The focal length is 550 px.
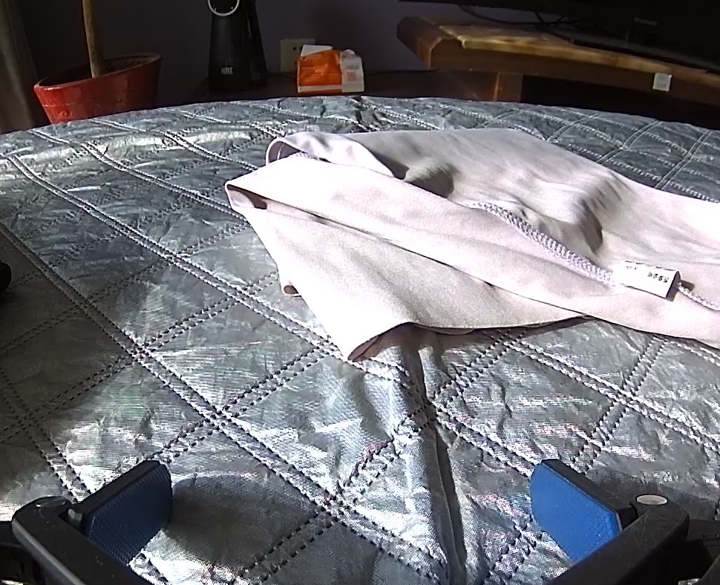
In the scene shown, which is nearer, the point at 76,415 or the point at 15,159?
the point at 76,415

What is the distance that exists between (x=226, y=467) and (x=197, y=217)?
0.169 metres

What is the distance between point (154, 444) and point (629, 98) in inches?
41.39

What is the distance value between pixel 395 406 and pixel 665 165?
0.346m

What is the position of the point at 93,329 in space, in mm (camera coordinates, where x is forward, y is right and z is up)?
(207, -108, -14)

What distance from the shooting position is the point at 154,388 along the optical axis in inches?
7.08

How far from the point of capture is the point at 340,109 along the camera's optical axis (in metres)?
0.441

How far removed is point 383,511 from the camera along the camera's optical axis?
140mm

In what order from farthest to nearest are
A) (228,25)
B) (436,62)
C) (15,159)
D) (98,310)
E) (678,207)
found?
(228,25), (436,62), (15,159), (678,207), (98,310)

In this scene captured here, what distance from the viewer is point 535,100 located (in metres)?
0.932

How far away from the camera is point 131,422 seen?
16.6 centimetres

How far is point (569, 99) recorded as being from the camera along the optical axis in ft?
3.055

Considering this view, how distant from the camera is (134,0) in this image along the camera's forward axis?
1089 mm

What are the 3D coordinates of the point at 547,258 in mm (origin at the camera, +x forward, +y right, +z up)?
(223, 78, 15)

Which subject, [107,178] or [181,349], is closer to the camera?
[181,349]

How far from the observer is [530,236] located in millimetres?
226

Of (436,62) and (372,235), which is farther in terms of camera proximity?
(436,62)

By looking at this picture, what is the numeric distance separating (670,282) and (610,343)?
0.115 feet

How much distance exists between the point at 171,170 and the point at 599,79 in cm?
84.0

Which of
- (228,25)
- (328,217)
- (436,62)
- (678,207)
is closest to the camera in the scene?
(328,217)

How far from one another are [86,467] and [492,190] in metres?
0.229

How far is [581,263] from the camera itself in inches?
8.64

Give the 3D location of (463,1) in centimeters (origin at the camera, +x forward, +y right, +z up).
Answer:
(93.2, 19.6, 55.3)
